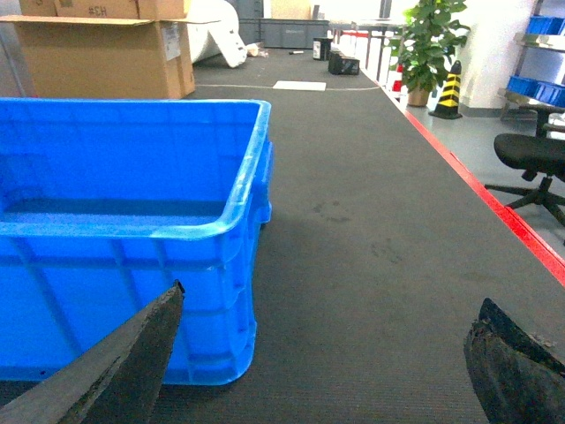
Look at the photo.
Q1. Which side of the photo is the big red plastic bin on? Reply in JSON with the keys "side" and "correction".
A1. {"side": "left", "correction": "The big plastic bin is blue, not red."}

Q2. Of the surface at (40,351) and the white flat sheet at (300,84), which lies nearer to the camera?
A2. the surface at (40,351)

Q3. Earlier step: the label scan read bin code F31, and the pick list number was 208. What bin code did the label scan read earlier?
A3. The label scan read bin code F31.

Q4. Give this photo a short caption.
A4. Plastic bin on a dark work table

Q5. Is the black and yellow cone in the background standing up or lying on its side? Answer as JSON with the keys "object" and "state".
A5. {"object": "black and yellow cone", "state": "standing up"}

